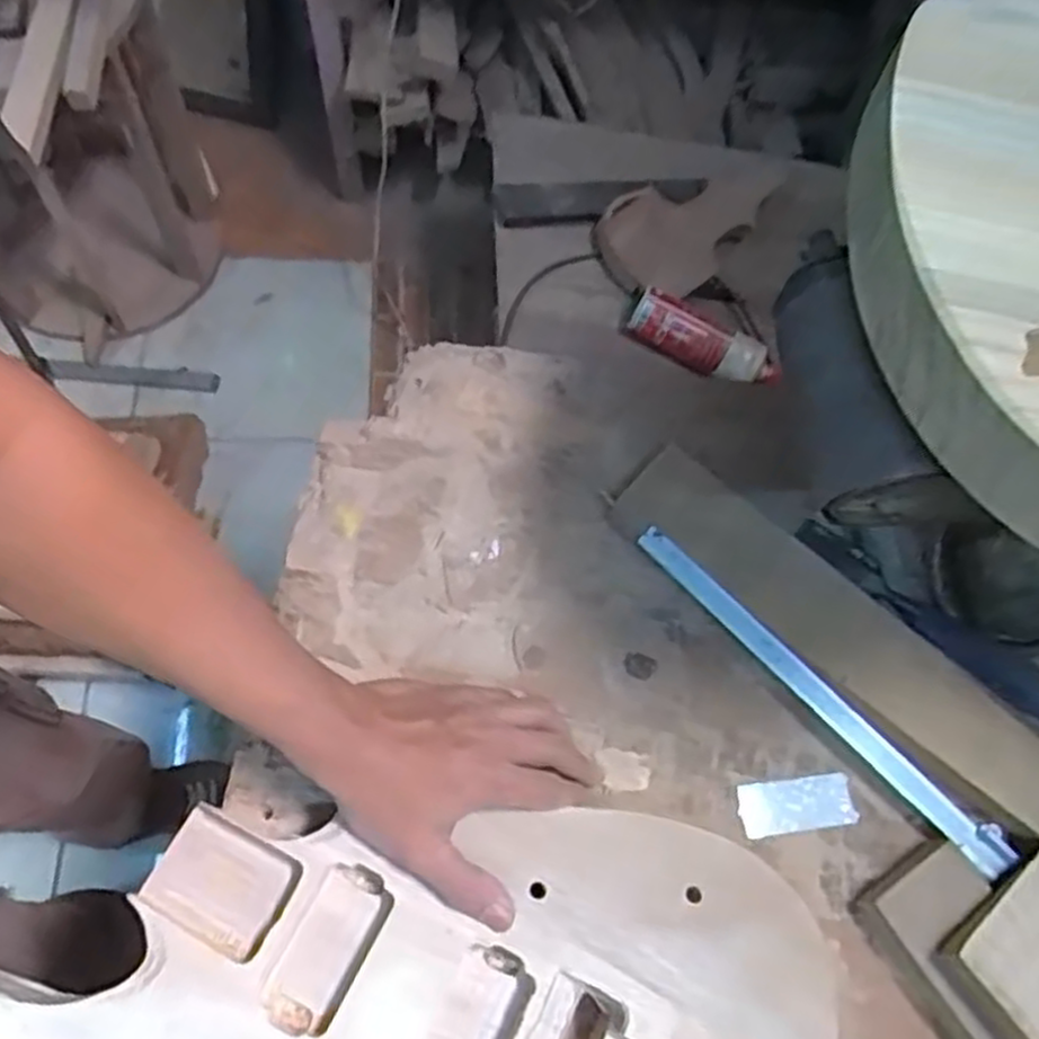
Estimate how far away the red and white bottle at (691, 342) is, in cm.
112.6
